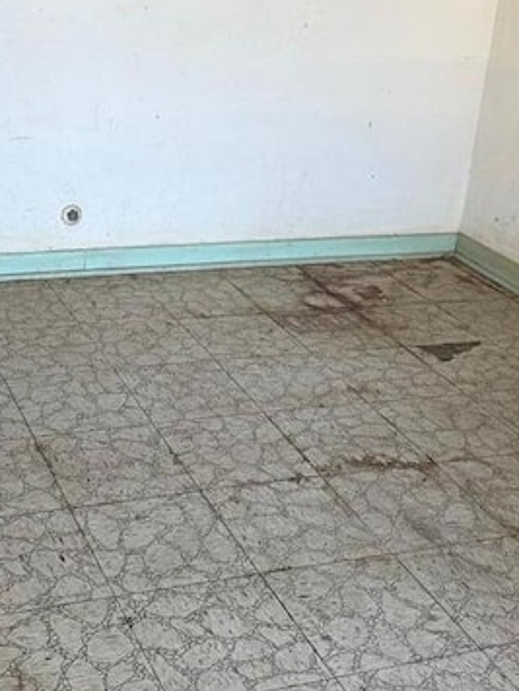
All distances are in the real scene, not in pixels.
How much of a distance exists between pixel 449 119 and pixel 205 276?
108 centimetres

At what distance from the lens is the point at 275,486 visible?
2546 millimetres

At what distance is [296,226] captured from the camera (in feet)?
12.8

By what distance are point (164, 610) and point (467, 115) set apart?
8.16 ft

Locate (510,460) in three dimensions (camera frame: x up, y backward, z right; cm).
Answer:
(-27, -280, 60)

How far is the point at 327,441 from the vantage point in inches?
109

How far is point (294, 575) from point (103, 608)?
40 cm

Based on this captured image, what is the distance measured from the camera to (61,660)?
6.37ft

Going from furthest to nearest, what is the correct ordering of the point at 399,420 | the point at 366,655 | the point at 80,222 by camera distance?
the point at 80,222 → the point at 399,420 → the point at 366,655

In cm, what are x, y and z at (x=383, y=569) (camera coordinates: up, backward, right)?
(-44, -231, 24)

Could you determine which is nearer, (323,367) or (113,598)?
(113,598)

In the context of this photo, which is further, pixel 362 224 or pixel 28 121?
pixel 362 224

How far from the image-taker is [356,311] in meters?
3.59

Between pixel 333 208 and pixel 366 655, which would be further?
pixel 333 208

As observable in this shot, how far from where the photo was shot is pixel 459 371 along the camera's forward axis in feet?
10.6

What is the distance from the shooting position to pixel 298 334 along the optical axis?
11.0 feet

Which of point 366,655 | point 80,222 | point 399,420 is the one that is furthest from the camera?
point 80,222

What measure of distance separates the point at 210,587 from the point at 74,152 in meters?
1.71

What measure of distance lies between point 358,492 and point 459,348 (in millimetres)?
968

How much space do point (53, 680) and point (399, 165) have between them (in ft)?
8.31

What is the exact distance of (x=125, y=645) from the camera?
2001 mm

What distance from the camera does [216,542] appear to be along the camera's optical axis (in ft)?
7.61

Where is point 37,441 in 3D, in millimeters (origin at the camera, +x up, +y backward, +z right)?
(-222, -2580, -520)
